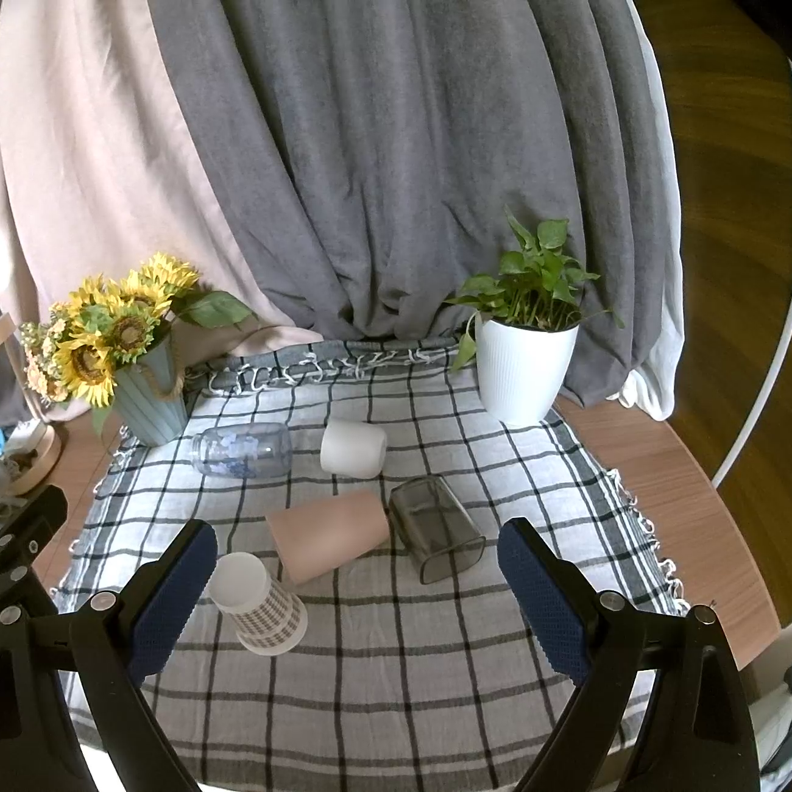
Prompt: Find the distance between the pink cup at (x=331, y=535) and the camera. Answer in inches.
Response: 12.7 in

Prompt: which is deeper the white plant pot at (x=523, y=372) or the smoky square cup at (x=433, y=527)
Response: The white plant pot

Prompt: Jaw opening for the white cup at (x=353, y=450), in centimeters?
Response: 7.2 cm

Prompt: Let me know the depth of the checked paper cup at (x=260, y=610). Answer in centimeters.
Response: 24.9 cm

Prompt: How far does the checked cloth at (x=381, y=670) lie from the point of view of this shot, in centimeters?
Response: 26.8 cm

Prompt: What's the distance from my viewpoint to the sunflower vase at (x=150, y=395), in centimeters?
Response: 47.2 cm

